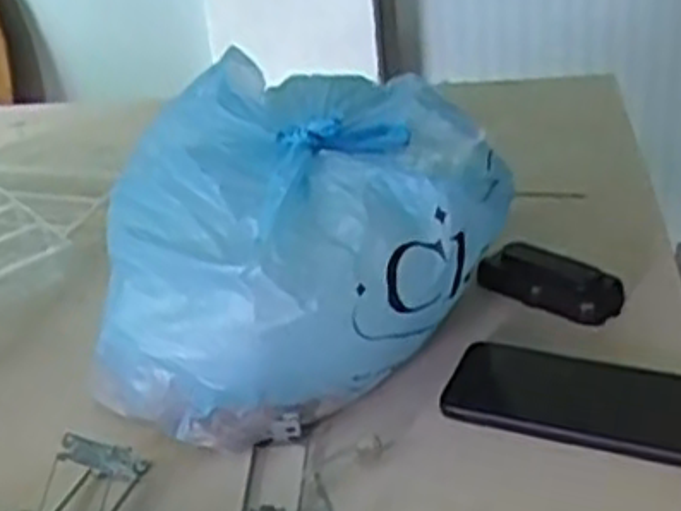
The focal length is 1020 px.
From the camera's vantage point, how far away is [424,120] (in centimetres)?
72.0

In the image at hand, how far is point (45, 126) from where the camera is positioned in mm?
1200

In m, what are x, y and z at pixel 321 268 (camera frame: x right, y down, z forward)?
(-0.011, 0.008, 0.609)

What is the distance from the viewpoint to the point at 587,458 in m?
0.62

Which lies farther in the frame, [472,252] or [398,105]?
[398,105]

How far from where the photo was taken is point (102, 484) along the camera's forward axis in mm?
633

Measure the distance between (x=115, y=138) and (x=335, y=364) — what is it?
0.60 meters

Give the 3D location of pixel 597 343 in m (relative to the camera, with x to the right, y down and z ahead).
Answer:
(0.181, 0.062, 0.726)

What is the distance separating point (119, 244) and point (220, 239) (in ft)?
0.28

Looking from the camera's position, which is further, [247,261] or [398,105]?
[398,105]

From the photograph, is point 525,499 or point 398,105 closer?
point 525,499

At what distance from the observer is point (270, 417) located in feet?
2.14

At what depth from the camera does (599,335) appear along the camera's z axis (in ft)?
2.43

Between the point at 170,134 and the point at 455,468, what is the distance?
0.32m

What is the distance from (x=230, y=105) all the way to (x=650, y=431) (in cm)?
35.7

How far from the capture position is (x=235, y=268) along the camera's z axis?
1.998 feet

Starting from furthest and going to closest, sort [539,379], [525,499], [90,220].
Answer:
[90,220] → [539,379] → [525,499]

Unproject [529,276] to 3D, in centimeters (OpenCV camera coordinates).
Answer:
(14.4, 1.6, 78.3)

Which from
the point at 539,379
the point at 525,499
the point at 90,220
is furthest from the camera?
the point at 90,220

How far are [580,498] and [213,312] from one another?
24.2cm

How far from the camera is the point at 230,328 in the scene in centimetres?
61.1

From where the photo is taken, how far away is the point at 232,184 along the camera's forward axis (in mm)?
676

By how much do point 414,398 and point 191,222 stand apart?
0.19m
